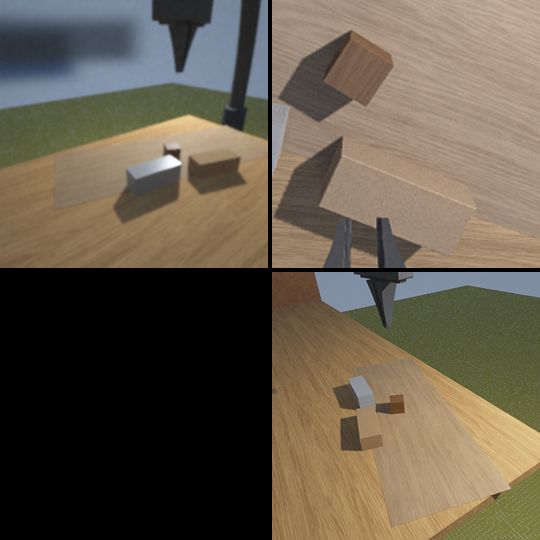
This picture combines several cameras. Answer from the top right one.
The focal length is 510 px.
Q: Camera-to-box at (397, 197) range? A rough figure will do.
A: Roughly 37 cm
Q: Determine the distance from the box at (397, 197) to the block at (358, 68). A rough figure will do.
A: Roughly 10 cm
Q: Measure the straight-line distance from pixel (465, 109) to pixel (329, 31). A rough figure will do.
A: Roughly 12 cm
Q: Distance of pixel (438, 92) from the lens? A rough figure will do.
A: Roughly 38 cm
